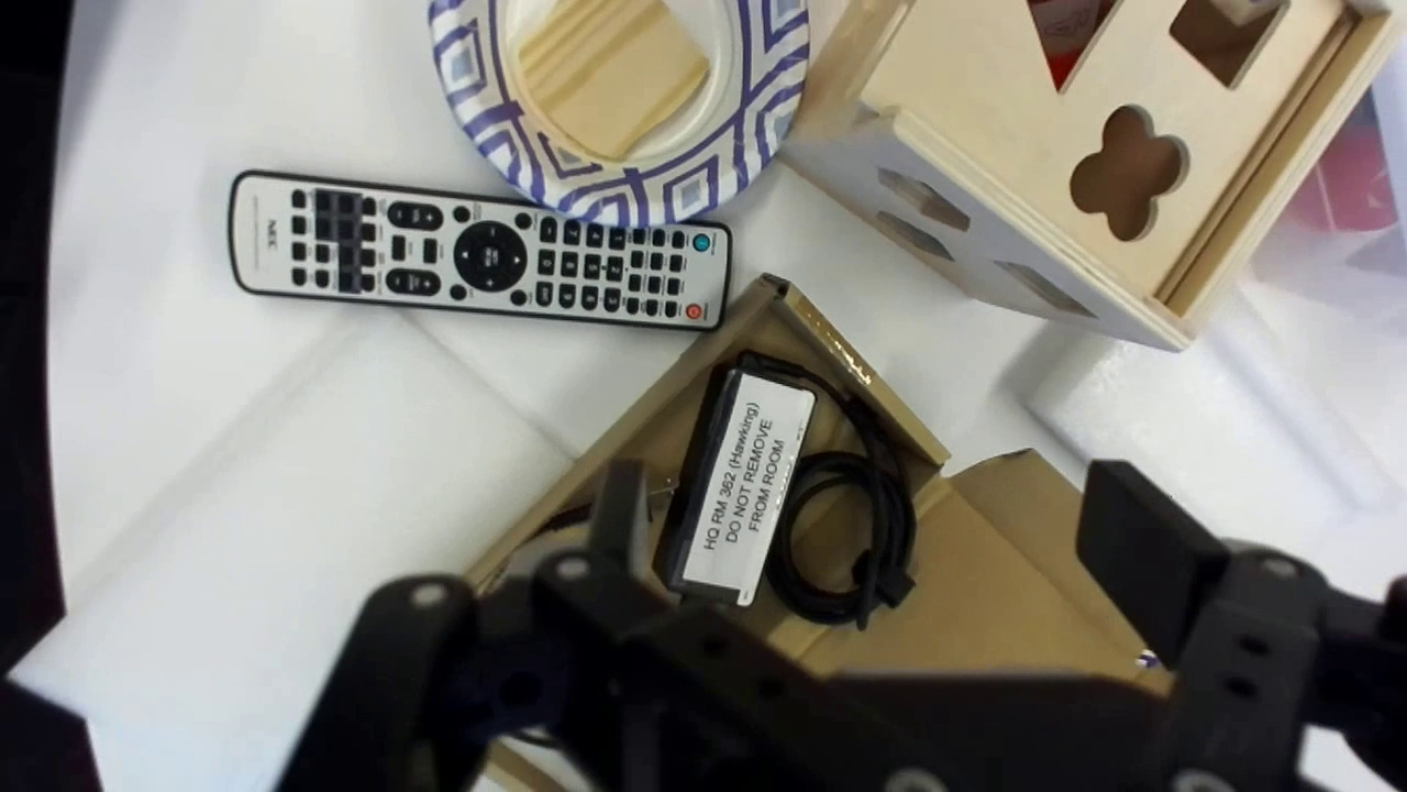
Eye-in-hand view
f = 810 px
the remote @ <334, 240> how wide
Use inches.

~2.0 inches

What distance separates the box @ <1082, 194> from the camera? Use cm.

~30.3 centimeters

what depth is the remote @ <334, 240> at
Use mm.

~343 millimeters

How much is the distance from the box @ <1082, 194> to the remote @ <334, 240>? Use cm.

~30.2 centimeters

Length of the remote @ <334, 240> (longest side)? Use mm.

~216 millimeters

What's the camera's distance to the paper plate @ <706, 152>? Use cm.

~36.0 centimeters

